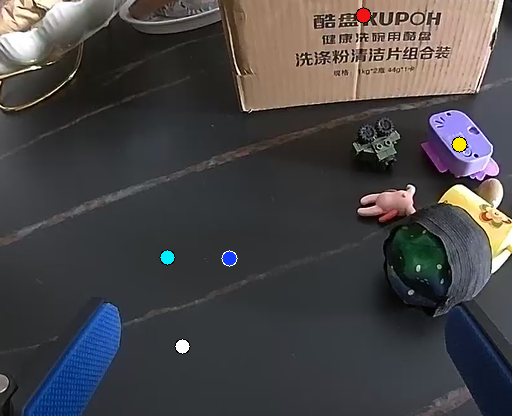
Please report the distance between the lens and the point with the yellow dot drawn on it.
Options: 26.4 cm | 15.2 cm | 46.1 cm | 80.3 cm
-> 26.4 cm
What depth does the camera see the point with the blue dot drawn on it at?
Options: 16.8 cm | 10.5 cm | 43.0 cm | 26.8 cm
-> 26.8 cm
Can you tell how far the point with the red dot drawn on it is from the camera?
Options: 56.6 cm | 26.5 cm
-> 26.5 cm
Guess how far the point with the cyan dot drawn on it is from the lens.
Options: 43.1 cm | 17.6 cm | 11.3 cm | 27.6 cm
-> 27.6 cm
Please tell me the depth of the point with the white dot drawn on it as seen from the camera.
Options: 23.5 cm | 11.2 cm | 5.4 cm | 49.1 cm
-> 23.5 cm
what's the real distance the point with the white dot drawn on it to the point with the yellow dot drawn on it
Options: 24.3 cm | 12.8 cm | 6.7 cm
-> 24.3 cm
